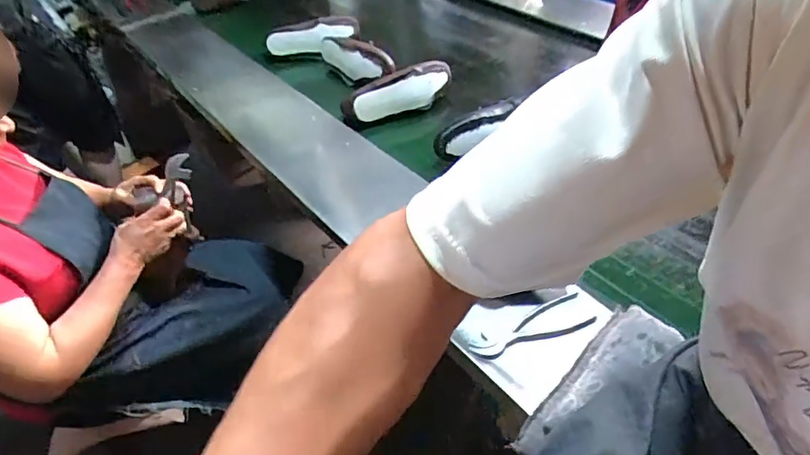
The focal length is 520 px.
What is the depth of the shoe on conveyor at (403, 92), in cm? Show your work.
Opposite edges: (342, 113), (451, 76)
Real span: about 29.0 cm
Span in the image = sqrt((451 - 342)^2 + (113 - 76)^2) = 115 px
Distance from the camera = focal length * real span / span in the image = 520 * 29.0 / 115 = 131.1 cm
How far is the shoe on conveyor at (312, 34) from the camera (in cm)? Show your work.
Opposite edges: (266, 48), (359, 26)
Real span: about 28.4 cm
Span in the image = sqrt((359 - 266)^2 + (48 - 26)^2) = 96 px
Distance from the camera = focal length * real span / span in the image = 520 * 28.4 / 96 = 153.8 cm
